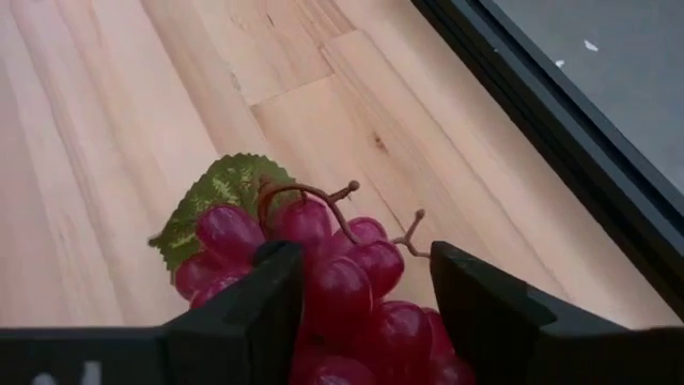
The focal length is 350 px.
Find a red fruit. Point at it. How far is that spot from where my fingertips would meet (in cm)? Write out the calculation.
Where the fingertips would meet: at (373, 253), depth ≈ 10.9 cm
Red fruit: at (229, 234), depth ≈ 10.2 cm
Forward = object depth - fingertip depth = 10.2 - 10.9 = -0.7 cm
Right of the fingertips ≈ -4.3 cm
Down from the fingertips ≈ -0.7 cm
Distance = √(forward² + right² + down²) = √((-0.7)² + (-4.3)² + (-0.7)²) = 4.4 cm
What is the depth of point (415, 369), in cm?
8.3
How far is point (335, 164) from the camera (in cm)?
15.4
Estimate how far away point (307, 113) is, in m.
0.163
